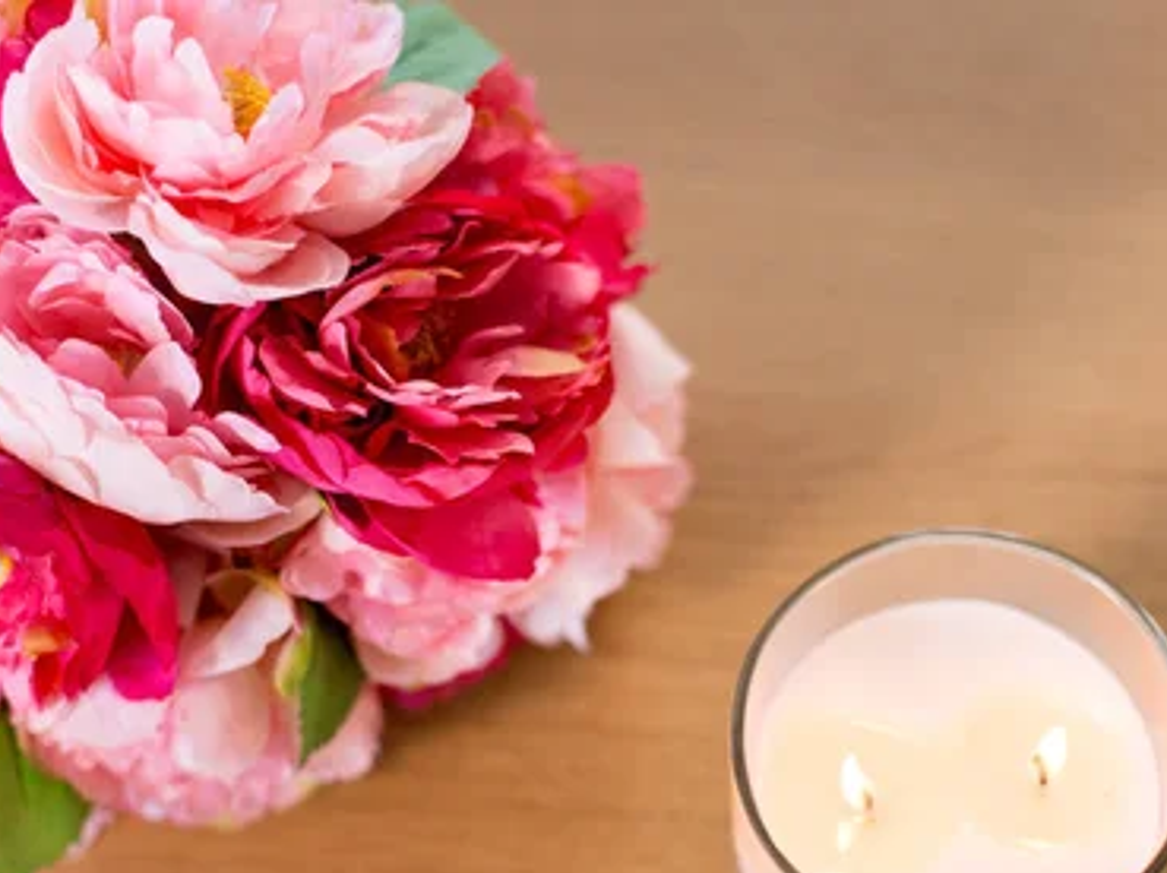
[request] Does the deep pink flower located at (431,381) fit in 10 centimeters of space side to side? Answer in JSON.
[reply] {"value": true}
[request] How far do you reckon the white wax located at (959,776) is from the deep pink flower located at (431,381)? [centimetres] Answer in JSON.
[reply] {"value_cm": 13.9}
